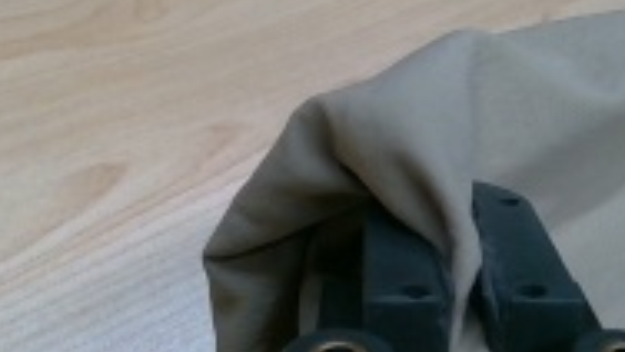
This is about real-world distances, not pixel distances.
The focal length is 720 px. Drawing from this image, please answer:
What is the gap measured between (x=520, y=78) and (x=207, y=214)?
0.11 meters

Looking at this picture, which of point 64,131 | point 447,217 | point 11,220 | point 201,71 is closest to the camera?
point 447,217

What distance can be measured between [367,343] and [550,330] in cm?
2.1

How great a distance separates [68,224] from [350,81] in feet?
0.34

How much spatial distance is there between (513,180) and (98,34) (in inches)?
6.37

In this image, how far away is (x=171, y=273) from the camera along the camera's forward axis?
7.46 inches

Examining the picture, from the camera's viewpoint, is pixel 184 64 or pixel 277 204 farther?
pixel 184 64

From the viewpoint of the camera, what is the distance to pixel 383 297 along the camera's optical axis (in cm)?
7.9

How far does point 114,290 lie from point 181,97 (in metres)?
0.07

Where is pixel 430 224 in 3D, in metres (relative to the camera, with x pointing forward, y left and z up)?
(0.091, -0.015, -0.006)

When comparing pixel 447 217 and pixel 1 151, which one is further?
pixel 1 151

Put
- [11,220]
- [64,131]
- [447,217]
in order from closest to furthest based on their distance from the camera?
[447,217] → [11,220] → [64,131]

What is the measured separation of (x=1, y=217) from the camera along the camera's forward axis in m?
0.19

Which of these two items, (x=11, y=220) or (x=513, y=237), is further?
(x=11, y=220)

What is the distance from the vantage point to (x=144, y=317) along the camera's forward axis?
7.10 inches

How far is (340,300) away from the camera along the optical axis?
0.302 ft

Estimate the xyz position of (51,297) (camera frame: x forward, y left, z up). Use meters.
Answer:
(0.180, 0.063, -0.030)

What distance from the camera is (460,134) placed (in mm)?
98

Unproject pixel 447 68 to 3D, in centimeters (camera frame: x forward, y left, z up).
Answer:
(10.8, -2.0, 1.6)

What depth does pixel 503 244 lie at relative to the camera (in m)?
0.09

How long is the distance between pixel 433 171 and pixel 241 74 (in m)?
0.15

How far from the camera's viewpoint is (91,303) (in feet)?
0.59

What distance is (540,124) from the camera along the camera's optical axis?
0.12 m
